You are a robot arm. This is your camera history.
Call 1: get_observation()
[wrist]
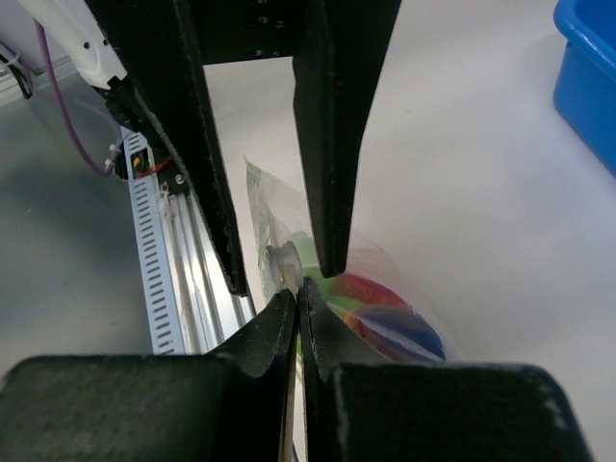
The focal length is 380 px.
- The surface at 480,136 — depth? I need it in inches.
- 18.2 inches.
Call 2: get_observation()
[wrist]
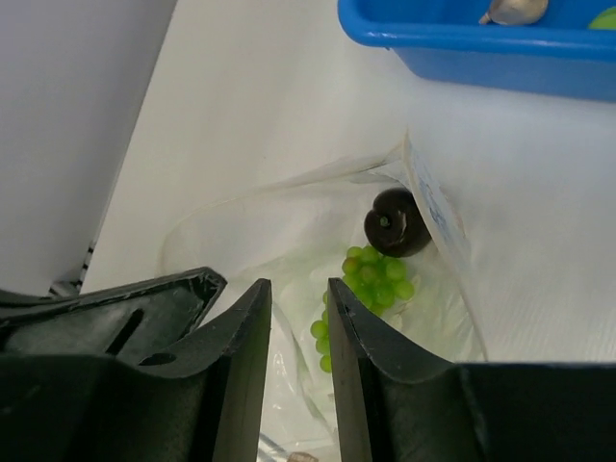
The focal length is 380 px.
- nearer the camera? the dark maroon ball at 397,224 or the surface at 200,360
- The surface at 200,360.
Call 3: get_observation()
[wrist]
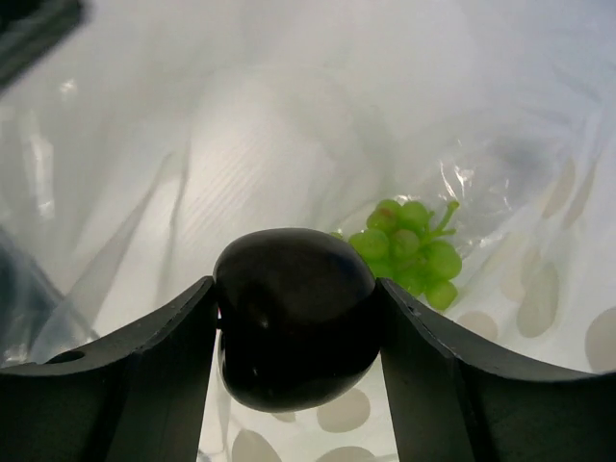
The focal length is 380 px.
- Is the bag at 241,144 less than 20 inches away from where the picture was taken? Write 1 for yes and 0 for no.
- 1
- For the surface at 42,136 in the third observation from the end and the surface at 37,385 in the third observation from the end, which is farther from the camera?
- The surface at 42,136 in the third observation from the end.
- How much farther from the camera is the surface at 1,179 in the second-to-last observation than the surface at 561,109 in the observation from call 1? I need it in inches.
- 4.1 inches.
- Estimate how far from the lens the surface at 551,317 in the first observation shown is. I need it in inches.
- 14.5 inches.
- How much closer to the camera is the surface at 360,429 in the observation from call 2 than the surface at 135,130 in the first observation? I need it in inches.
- 16.5 inches.
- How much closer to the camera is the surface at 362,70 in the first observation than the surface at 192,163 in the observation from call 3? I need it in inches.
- 7.9 inches.
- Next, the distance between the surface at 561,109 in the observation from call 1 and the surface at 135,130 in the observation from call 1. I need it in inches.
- 20.7 inches.
